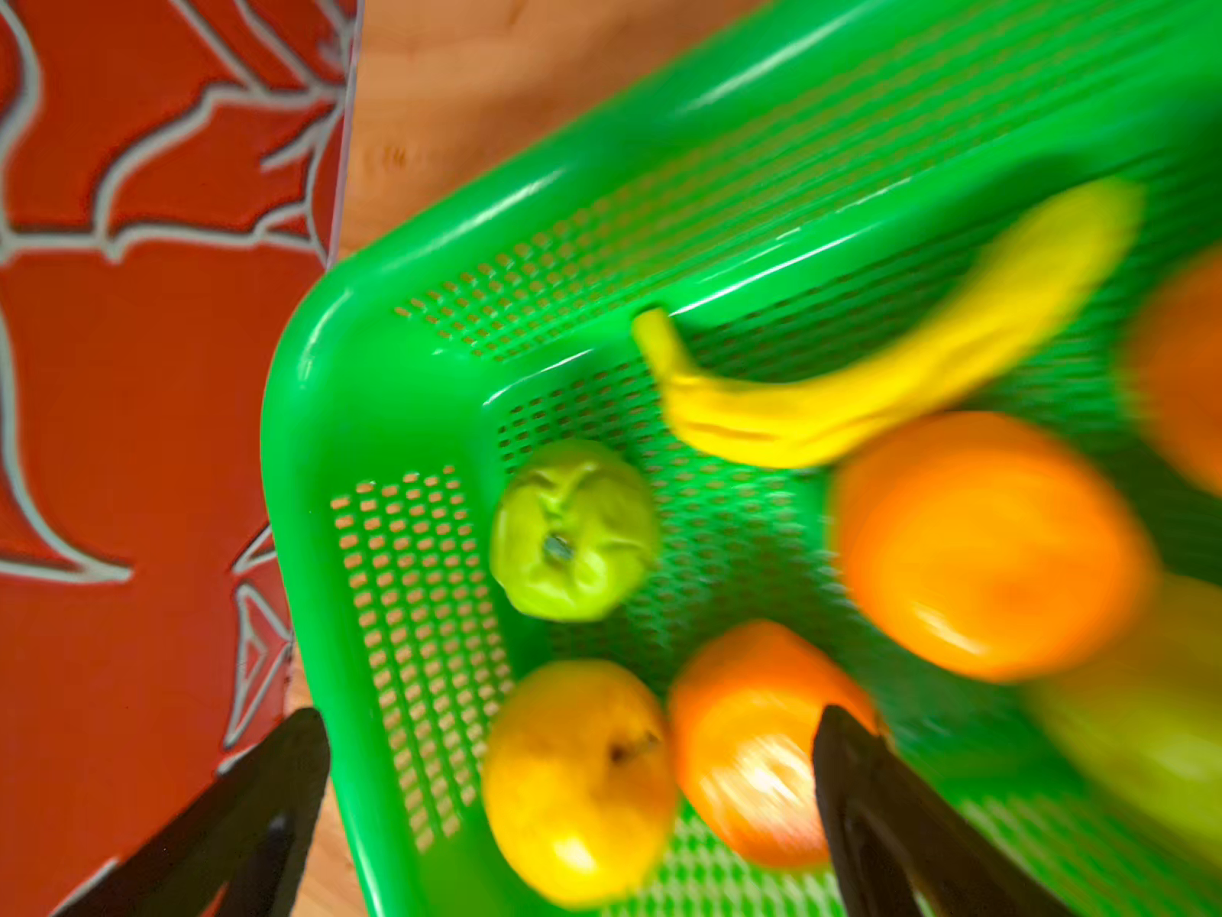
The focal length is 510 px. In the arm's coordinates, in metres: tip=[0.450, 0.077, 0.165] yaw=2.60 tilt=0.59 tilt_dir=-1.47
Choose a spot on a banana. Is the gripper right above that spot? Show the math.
Banana: pixel (790, 425)
Spot straight below the gripper: (681, 560)
Gap right in the image ≈ 0.044 m
Gap up in the image ≈ 0.055 m
Image right, in the arm's axes = (cos(yaw), sin(yaw)) = (cos(2.60), sin(2.60)) = (-0.857, 0.516)
Image up, in the arm's axes = (-sin(yaw), cos(yaw)) = (-0.516, -0.857)
Move = gap right × image right + gap up × image up = 0.044 × (-0.857, 0.516) + 0.055 × (-0.516, -0.857) = (-0.066, -0.024) m
New position = tip + move = (0.450, 0.077) + (-0.066, -0.024) = (0.384, 0.053) m
Length of the move = √((-0.066)² + (-0.024)²) = 0.070 m
Lined up (within 0.02 m)? 0.070 ≥ 0.02, so no
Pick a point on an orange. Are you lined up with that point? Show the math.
Orange: pixel (998, 562)
Spot straight below the gripper: (681, 560)
Gap right in the image ≈ 0.096 m
Gap up in the image ≈ 0.018 m
Image right, in the arm's axes = (cos(yaw), sin(yaw)) = (cos(2.60), sin(2.60)) = (-0.857, 0.516)
Image up, in the arm's axes = (-sin(yaw), cos(yaw)) = (-0.516, -0.857)
Move = gap right × image right + gap up × image up = 0.096 × (-0.857, 0.516) + 0.018 × (-0.516, -0.857) = (-0.092, 0.034) m
New position = tip + move = (0.450, 0.077) + (-0.092, 0.034) = (0.358, 0.111) m
Length of the move = √((-0.092)² + 0.034²) = 0.098 m
Lined up (within 0.02 m)? 0.098 ≥ 0.02, so no
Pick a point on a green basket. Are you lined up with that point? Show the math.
Green basket: pixel (784, 192)
Spot straight below the gripper: (681, 560)
Gap right in the image ≈ 0.041 m
Gap up in the image ≈ 0.130 m
Image right, in the arm's axes = (cos(yaw), sin(yaw)) = (cos(2.60), sin(2.60)) = (-0.857, 0.516)
Image up, in the arm's axes = (-sin(yaw), cos(yaw)) = (-0.516, -0.857)
Move = gap right × image right + gap up × image up = 0.041 × (-0.857, 0.516) + 0.130 × (-0.516, -0.857) = (-0.102, -0.090) m
New position = tip + move = (0.450, 0.077) + (-0.102, -0.090) = (0.348, -0.013) m
Length of the move = √((-0.102)² + (-0.090)²) = 0.136 m
Lined up (within 0.02 m)? 0.136 ≥ 0.02, so no
